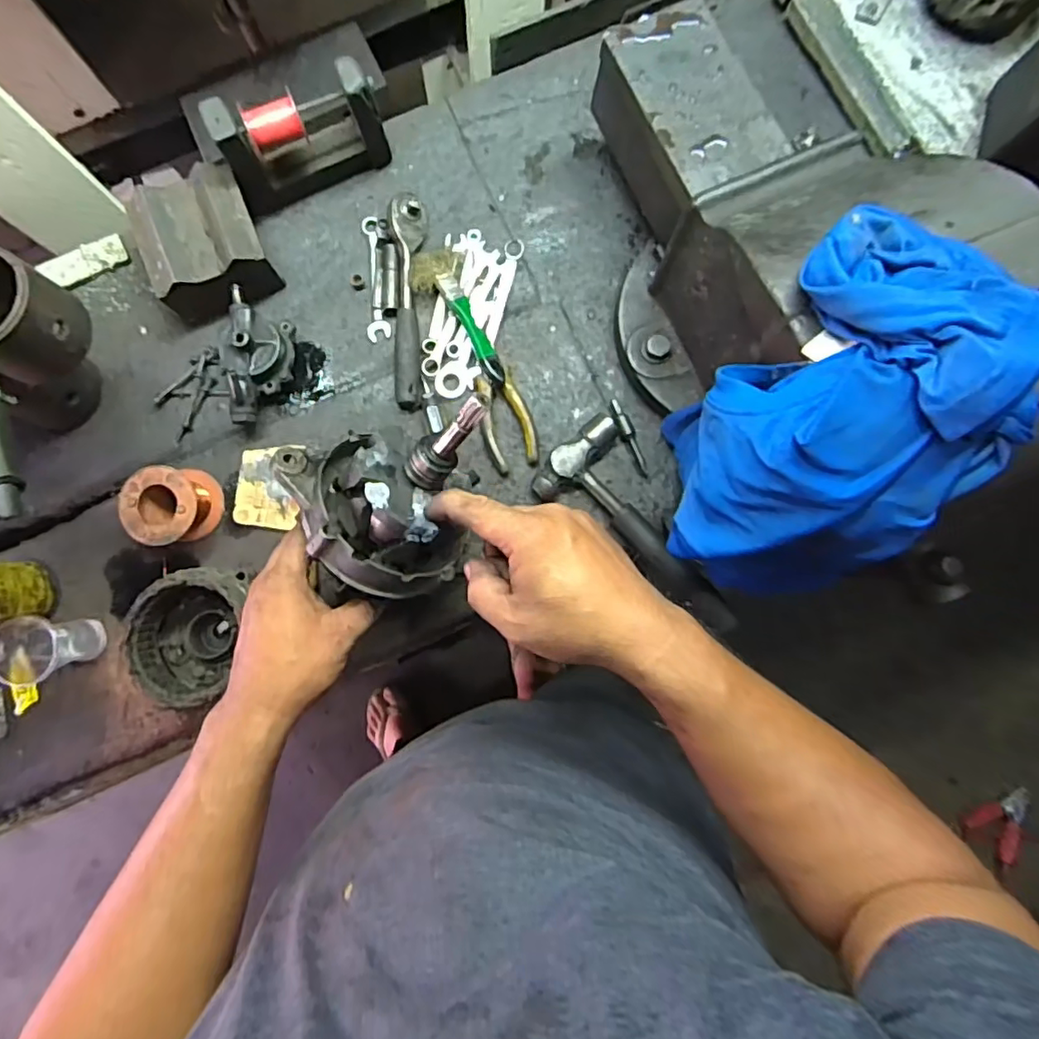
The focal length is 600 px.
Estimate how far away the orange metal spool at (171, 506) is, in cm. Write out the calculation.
Opposite edges: (116, 506), (225, 506)
Actual span across the line of sight: about 11.6 cm
Apparent span = 225 - 116 = 109 px
Depth = focal length * actual span / apparent span = 600 * 11.6 / 109 = 63.9 cm
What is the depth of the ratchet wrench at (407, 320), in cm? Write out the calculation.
Opposite edges: (407, 193), (407, 411)
Actual span across the line of sight: about 24.6 cm
Apparent span = 411 - 193 = 218 px
Depth = focal length * actual span / apparent span = 600 * 24.6 / 218 = 67.7 cm
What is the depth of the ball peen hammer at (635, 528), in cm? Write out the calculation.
Opposite edges: (609, 405), (729, 633)
Actual span across the line of sight: about 26.7 cm
Apparent span = sqrt((729 - 609)^2 + (633 - 405)^2) = 258 px
Depth = focal length * actual span / apparent span = 600 * 26.7 / 258 = 62.1 cm
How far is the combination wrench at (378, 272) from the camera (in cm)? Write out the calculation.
Opposite edges: (377, 217), (384, 340)
Actual span across the line of sight: about 14.4 cm
Apparent span = sqrt((384 - 377)^2 + (340 - 217)^2) = 123 px
Depth = focal length * actual span / apparent span = 600 * 14.4 / 123 = 70.2 cm
